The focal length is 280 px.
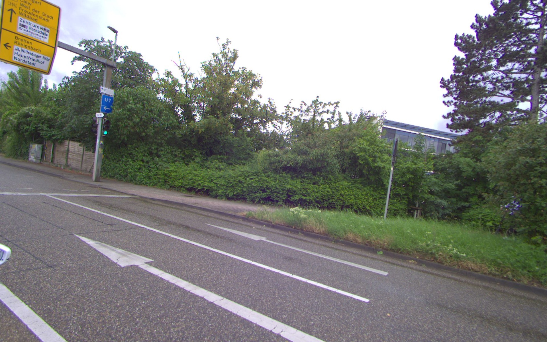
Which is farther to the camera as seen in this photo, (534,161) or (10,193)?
(10,193)

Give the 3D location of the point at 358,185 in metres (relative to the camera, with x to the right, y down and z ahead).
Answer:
(4.21, 0.34, 14.15)

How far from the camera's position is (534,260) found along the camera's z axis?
6088 mm

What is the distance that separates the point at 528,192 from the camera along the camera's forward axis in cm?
681

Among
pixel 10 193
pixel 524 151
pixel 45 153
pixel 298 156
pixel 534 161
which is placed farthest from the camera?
pixel 45 153

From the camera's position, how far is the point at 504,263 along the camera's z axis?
6.13m

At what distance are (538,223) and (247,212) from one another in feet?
26.1

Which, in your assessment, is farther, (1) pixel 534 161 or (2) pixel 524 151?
(2) pixel 524 151

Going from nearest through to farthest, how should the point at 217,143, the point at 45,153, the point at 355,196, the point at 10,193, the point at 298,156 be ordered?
the point at 10,193 → the point at 355,196 → the point at 298,156 → the point at 217,143 → the point at 45,153

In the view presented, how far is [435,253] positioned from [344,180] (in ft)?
25.7

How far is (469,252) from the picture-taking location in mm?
6591

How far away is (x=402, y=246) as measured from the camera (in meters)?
7.08

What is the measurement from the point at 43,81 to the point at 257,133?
19.4 metres

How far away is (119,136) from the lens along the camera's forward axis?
15237mm

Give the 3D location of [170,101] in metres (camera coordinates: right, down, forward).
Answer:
(-6.00, -4.31, 16.21)

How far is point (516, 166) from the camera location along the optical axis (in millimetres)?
7588

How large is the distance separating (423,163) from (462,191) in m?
2.69

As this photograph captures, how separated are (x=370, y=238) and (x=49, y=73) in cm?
1537

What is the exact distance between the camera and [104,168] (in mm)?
17201

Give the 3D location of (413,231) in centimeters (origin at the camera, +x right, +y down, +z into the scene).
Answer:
(371, 137, 751)

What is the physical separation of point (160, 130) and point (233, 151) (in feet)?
13.7

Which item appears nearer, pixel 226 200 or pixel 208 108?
pixel 226 200

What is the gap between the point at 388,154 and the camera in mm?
14706
